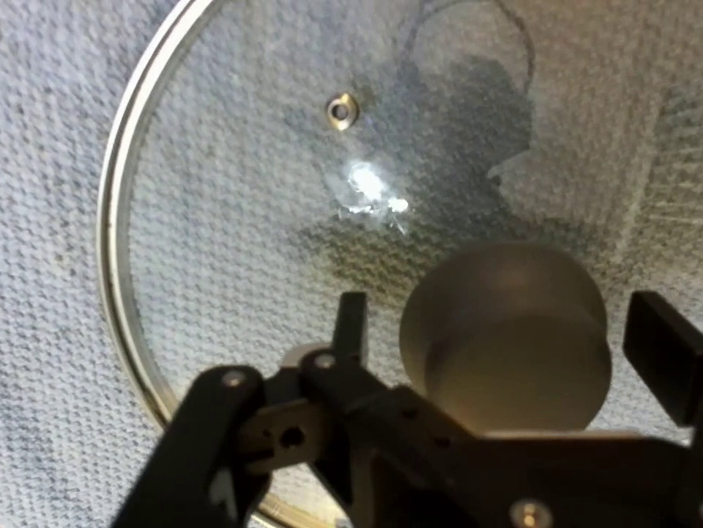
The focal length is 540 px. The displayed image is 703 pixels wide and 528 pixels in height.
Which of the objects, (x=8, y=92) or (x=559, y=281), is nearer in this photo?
(x=559, y=281)

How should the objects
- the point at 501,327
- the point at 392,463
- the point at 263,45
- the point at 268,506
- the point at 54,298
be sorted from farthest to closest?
the point at 268,506 > the point at 54,298 > the point at 263,45 > the point at 501,327 > the point at 392,463

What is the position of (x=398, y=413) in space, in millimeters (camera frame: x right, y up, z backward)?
(8, -26, -92)

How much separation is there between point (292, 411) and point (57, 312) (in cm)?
13.6

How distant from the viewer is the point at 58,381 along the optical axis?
0.728 ft

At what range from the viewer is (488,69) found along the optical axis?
0.16 meters

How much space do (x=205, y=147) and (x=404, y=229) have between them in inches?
2.81

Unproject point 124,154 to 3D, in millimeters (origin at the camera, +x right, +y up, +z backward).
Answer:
(-74, 36, -184)

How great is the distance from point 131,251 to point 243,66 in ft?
0.25

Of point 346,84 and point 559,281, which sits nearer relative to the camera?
point 559,281

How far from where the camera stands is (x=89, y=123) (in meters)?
0.18

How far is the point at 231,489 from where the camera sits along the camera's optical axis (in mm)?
94

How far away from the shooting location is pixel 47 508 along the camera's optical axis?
247 millimetres

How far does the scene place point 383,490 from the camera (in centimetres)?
9.8

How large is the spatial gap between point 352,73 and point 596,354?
0.11 m

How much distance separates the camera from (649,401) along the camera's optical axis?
20.8 cm

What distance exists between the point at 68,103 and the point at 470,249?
0.14 metres

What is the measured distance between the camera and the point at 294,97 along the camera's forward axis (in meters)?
0.17

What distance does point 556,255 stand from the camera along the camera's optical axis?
154 millimetres

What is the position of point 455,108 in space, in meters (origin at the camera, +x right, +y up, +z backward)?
(0.033, 0.050, -0.169)

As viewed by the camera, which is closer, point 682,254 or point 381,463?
point 381,463

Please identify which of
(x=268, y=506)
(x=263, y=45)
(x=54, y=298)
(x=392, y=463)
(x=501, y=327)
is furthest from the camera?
(x=268, y=506)

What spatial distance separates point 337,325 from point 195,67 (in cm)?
9.6
